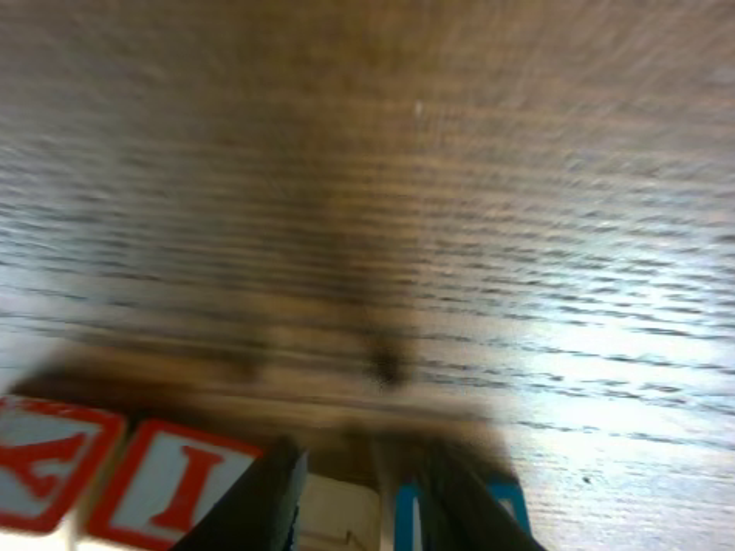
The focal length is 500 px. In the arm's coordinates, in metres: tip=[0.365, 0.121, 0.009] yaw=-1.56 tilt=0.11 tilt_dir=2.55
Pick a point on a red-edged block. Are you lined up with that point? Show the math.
Red-edged block: pixel (181, 466)
Where the gripper would land: (362, 400)
Offset right in the picture: about -0.038 m
Offset up in the picture: about -0.011 m
Picture right, in the arm's axes = (cos(yaw), sin(yaw)) = (cos(-1.56), sin(-1.56)) = (0.011, -1.000)
Picture up, in the arm's axes = (-sin(yaw), cos(yaw)) = (1.000, 0.011)
Move = offset right * picture right + offset up * picture up = -0.038 * (0.011, -1.000) + (-0.011) * (1.000, 0.011) = (-0.011, 0.038) m
Goal = tip + move = (0.365, 0.121) + (-0.011, 0.038) = (0.354, 0.159) m
Length of the move = sqrt((-0.011)^2 + 0.038^2) = 0.040 m
Lined up (within 0.02 m)? 0.040 >= 0.02, so no
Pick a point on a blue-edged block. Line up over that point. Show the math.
Blue-edged block: pixel (409, 528)
Where the gripper would land: (362, 400)
Offset right in the picture: about 0.011 m
Offset up in the picture: about -0.025 m
Picture right, in the arm's axes = (cos(yaw), sin(yaw)) = (cos(-1.56), sin(-1.56)) = (0.011, -1.000)
Picture up, in the arm's axes = (-sin(yaw), cos(yaw)) = (1.000, 0.011)
Move = offset right * picture right + offset up * picture up = 0.011 * (0.011, -1.000) + (-0.025) * (1.000, 0.011) = (-0.025, -0.011) m
Goal = tip + move = (0.365, 0.121) + (-0.025, -0.011) = (0.340, 0.110) m
Length of the move = sqrt((-0.025)^2 + (-0.011)^2) = 0.027 m
Lined up to begin with (within 0.02 m)? 0.027 >= 0.02, so no
